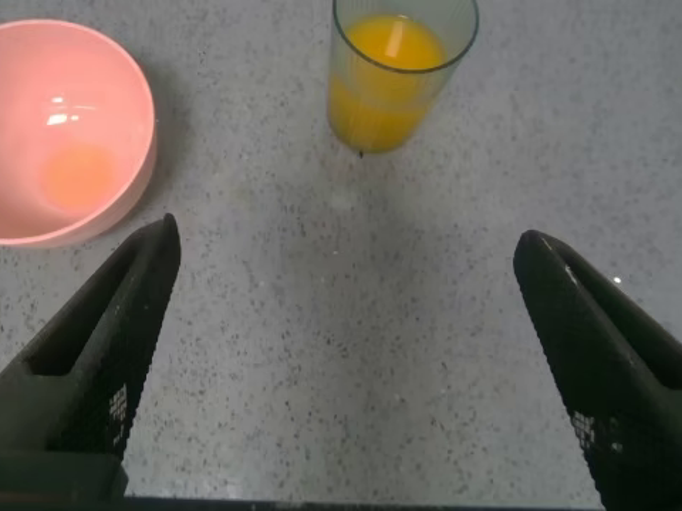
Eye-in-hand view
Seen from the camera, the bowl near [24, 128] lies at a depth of 306mm.
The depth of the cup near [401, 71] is 256mm.
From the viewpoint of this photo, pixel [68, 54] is 291mm away.
